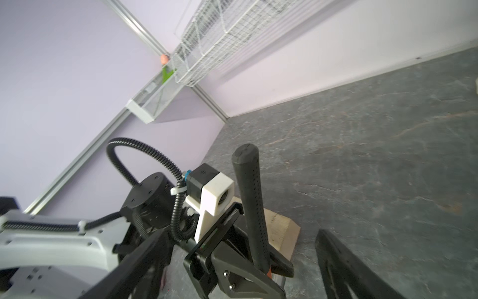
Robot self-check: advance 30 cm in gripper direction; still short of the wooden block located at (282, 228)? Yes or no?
No
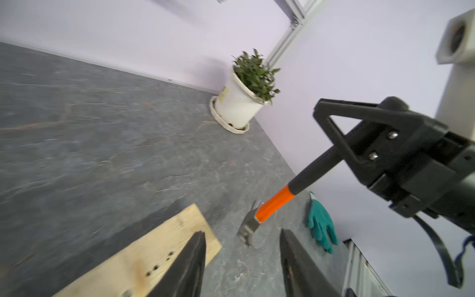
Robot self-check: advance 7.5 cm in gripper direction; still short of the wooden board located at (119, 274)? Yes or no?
No
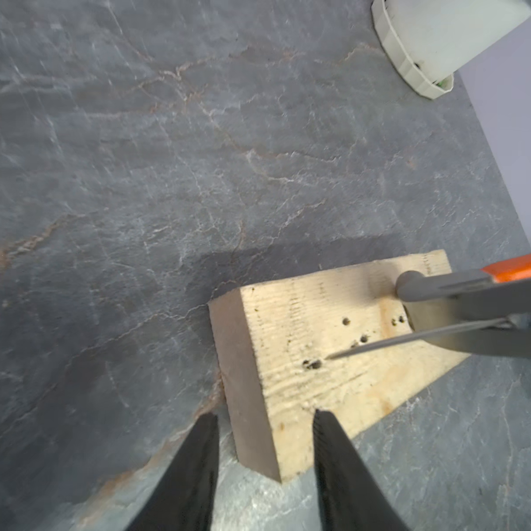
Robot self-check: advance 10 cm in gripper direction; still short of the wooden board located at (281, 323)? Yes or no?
No
